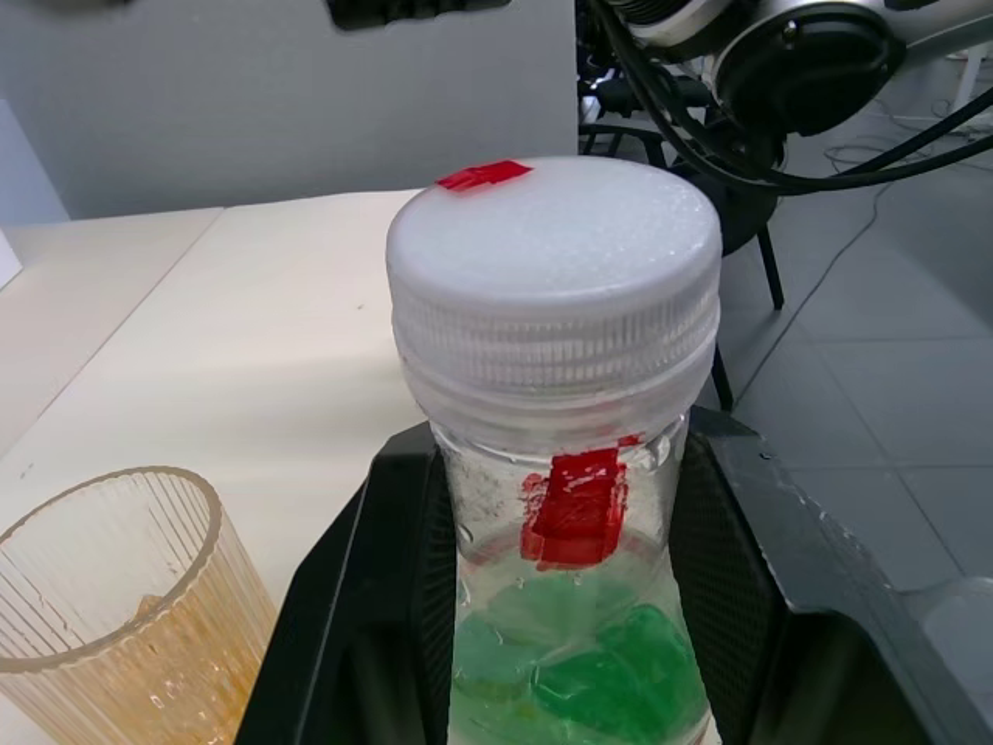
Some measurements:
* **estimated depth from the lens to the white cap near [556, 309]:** 55 mm.
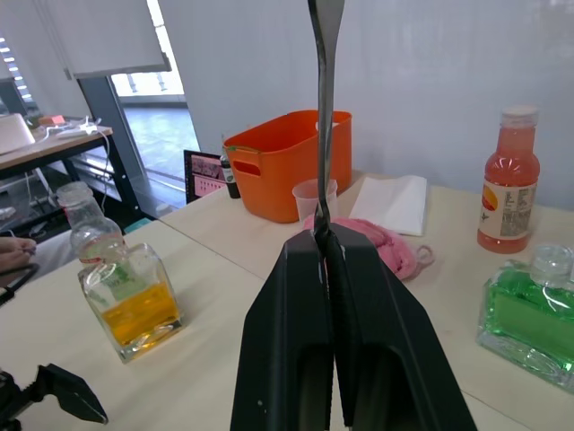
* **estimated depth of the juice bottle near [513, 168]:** 430 mm.
